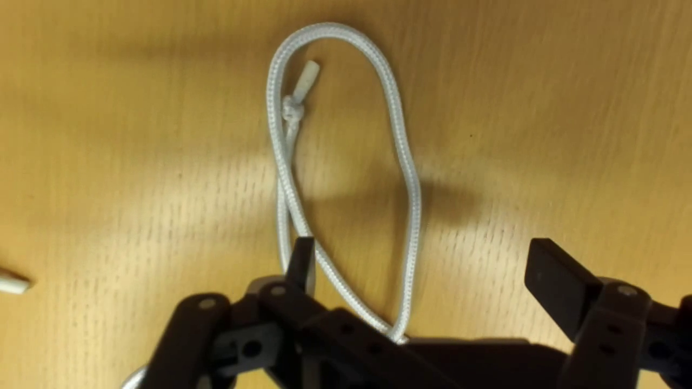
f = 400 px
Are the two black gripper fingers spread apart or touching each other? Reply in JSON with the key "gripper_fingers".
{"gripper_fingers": "spread apart"}
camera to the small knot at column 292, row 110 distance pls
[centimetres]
18.0 centimetres
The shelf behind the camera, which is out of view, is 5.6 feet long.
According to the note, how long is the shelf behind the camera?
The shelf is 5.6 feet long.
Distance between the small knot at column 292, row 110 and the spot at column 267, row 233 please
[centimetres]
6.4 centimetres
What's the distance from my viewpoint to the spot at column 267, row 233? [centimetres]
20.3 centimetres
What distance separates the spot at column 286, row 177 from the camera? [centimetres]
18.7 centimetres
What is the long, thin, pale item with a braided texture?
It is a piece of rope or cord.
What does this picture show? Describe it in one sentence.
A pale braided cord lies looped on a wood-grain surface, with a dark robotic gripper reaching in from the bottom of the view.
